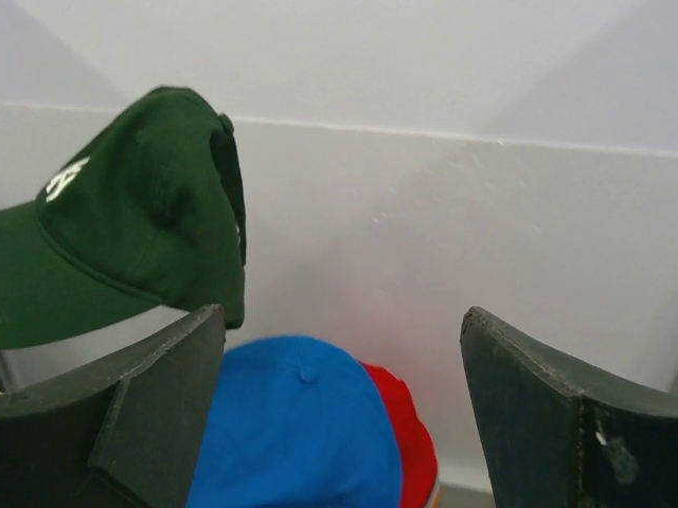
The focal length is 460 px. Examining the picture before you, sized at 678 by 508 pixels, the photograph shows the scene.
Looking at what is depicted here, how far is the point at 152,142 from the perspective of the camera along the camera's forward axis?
270 mm

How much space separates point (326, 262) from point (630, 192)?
0.411 meters

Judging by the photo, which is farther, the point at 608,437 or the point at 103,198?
the point at 103,198

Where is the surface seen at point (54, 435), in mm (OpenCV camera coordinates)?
(-40, 25, 64)

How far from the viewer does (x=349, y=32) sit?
1.829 feet

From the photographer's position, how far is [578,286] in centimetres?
61.6

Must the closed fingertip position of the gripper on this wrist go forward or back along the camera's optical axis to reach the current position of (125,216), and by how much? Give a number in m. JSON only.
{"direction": "forward", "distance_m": 0.126}

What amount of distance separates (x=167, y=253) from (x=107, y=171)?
6.1cm

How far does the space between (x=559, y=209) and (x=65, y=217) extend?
542 mm

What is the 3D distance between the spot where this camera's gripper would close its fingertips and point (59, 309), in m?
0.196

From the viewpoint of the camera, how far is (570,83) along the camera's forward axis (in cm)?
52.4

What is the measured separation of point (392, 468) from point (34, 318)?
0.269 m

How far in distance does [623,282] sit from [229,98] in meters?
0.583

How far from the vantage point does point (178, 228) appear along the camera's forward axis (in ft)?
0.904

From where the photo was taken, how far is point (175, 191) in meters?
0.269

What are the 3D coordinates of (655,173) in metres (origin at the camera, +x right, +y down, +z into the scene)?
(0.380, -0.097, 0.538)

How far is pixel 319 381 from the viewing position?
1.133ft

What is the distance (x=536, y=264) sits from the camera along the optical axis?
2.021ft

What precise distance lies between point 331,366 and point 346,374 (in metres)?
0.015

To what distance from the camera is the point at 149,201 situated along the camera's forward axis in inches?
10.76

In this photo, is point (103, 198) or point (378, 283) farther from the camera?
point (378, 283)

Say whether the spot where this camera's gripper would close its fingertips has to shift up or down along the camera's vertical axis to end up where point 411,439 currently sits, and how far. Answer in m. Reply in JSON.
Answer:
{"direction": "down", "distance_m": 0.227}

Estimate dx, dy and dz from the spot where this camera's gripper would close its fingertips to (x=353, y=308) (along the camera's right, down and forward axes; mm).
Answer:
(23, 65, 560)

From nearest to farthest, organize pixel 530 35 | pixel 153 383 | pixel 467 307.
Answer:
pixel 153 383 → pixel 530 35 → pixel 467 307

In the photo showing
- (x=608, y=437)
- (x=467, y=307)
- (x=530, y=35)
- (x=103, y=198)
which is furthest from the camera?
(x=467, y=307)

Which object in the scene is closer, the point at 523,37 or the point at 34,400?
the point at 34,400

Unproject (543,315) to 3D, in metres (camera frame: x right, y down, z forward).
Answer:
(0.293, 0.089, 0.645)
